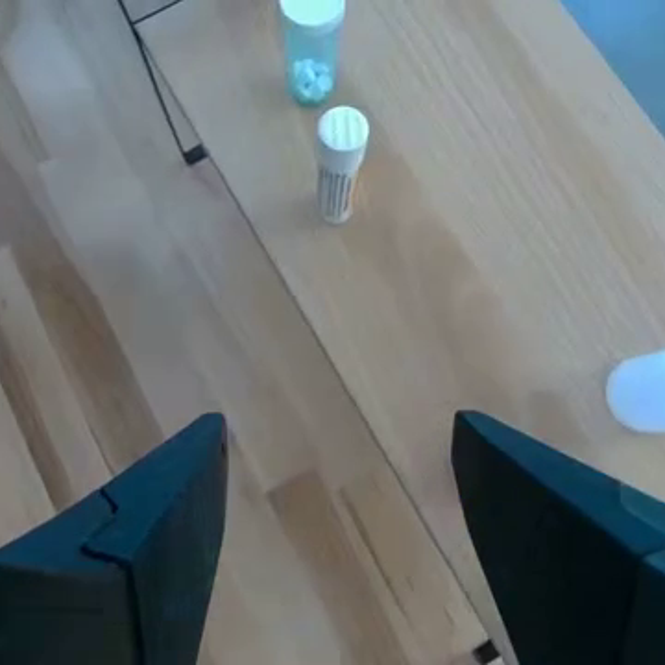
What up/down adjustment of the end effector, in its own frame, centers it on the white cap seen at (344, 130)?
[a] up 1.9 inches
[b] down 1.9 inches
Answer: [a] up 1.9 inches
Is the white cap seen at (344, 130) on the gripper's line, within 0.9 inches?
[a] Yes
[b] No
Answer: [b] No
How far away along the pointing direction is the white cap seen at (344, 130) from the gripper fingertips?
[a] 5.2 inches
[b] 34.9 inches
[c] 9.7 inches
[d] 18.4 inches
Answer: [a] 5.2 inches
